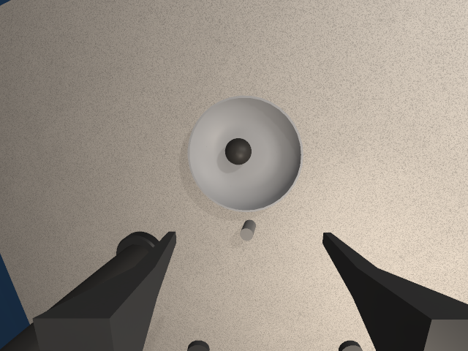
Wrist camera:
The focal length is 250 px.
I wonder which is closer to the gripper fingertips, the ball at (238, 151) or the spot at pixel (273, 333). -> The ball at (238, 151)
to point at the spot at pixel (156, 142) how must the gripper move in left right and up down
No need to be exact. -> 5 inches to the left, 0 inches up
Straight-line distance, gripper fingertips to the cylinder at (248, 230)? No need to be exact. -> 10 inches
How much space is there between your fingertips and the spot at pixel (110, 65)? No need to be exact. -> 16 inches
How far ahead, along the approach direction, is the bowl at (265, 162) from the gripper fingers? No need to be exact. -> 10 inches
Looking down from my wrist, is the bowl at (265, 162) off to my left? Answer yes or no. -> No
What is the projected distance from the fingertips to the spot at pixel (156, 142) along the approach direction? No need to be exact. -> 12 inches
